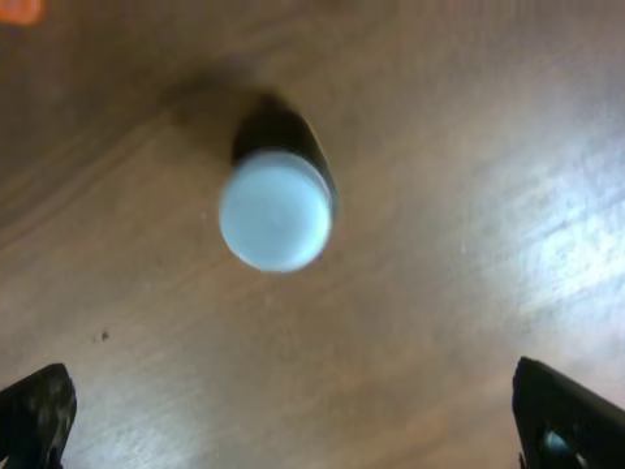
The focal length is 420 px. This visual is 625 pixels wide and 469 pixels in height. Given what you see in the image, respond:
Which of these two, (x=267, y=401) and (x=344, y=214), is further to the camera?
(x=267, y=401)

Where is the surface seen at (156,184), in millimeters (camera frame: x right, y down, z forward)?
(-83, -27, 220)

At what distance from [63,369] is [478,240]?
0.20 m

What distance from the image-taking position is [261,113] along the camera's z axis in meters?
0.21

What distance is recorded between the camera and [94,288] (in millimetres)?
241

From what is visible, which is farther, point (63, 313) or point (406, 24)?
point (63, 313)

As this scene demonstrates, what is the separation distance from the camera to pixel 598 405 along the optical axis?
76mm

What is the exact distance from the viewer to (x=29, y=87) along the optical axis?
202 mm

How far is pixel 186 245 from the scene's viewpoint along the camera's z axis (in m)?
0.23

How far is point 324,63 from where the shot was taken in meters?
0.20

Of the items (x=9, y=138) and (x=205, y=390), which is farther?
(x=205, y=390)

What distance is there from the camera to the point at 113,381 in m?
0.26

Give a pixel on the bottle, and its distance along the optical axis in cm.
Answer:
(277, 210), 10.9 cm

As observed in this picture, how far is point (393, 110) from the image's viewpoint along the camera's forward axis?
0.686 ft

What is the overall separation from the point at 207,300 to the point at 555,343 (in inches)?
7.96

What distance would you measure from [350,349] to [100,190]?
170 mm

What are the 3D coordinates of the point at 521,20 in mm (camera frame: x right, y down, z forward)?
(93, -96, 196)

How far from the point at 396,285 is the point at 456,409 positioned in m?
0.10
